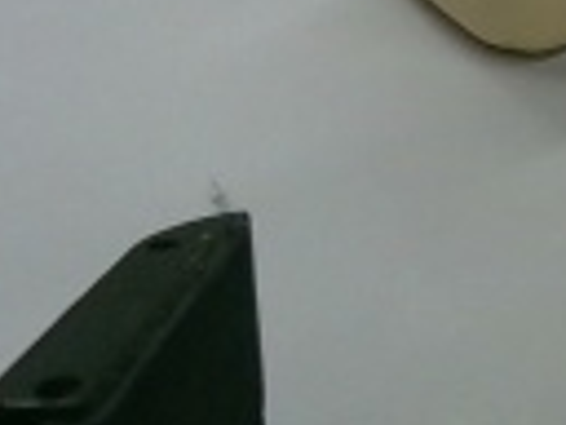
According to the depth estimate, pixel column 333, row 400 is 0.21 metres from the camera.
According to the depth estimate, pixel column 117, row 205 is 0.26 metres from the camera.
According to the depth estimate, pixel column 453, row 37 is 0.31 metres from the camera.
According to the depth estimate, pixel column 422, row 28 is 0.31 metres from the camera.
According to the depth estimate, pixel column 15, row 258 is 0.25 metres from the camera.
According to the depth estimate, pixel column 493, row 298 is 0.23 metres from the camera.
